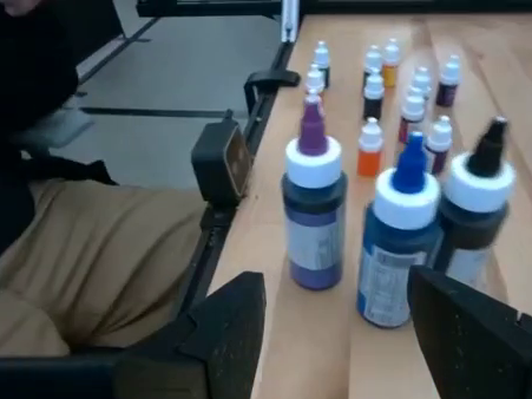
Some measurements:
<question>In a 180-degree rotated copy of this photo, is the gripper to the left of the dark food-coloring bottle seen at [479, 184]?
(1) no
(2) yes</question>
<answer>1</answer>
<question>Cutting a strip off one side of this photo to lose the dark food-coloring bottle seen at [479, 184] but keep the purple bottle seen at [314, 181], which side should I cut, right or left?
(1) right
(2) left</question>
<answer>1</answer>
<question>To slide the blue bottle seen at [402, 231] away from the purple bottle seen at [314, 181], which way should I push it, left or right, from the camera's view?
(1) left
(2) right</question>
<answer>2</answer>
